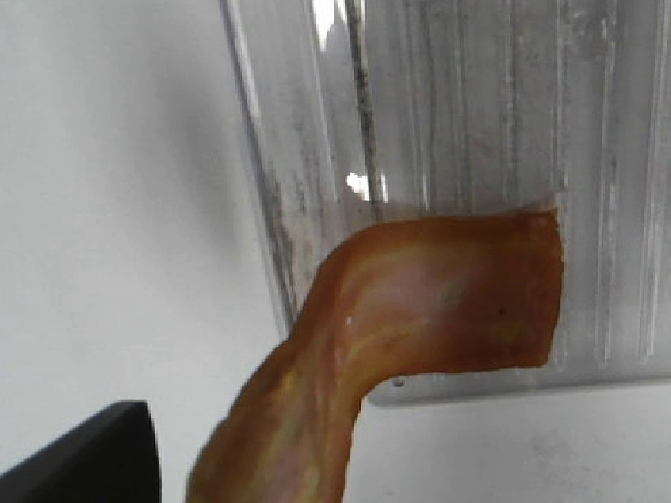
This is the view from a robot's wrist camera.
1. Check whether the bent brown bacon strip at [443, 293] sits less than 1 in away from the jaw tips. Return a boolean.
false
